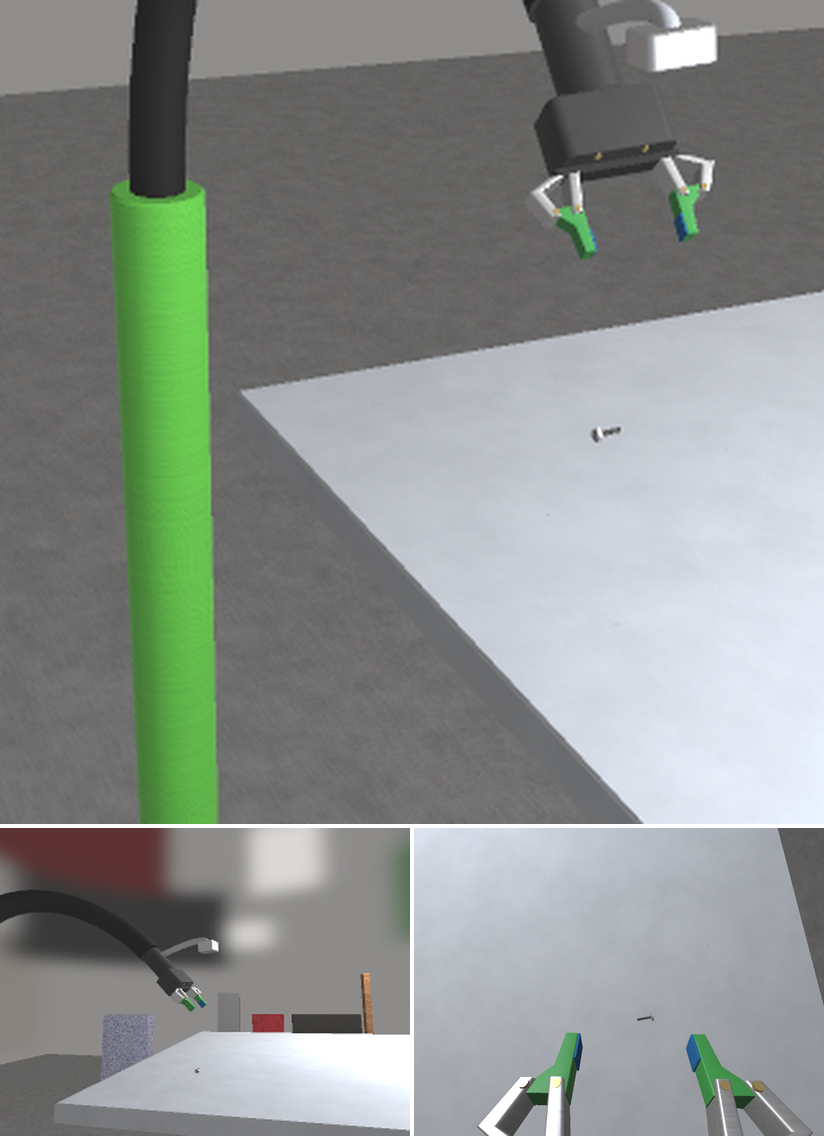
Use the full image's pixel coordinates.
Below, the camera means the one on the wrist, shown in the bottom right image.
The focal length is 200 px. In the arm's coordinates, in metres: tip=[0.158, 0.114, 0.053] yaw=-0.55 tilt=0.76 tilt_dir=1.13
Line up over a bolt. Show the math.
Bolt: pixel (646, 1018)
Spot straight below the gripper: (637, 1018)
Gap right in the image ≈ 0.012 m
Gap up in the image ≈ 0.000 m
Image right, in the arm's axes = (cos(yaw), sin(yaw)) = (cos(-0.55), sin(-0.55)) = (0.853, -0.523)
Image up, in the arm's axes = (-sin(yaw), cos(yaw)) = (0.523, 0.853)
Move = gap right * image right + gap up * image up = 0.012 * (0.853, -0.523) + 0.000 * (0.523, 0.853) = (0.010, -0.006) m
Goal = tip + move = (0.158, 0.114) + (0.010, -0.006) = (0.168, 0.108) m
Distance to move = sqrt(0.010^2 + (-0.006)^2) = 0.012 m
Lined up before moving (within 0.02 m)? 0.012 < 0.02, so yes
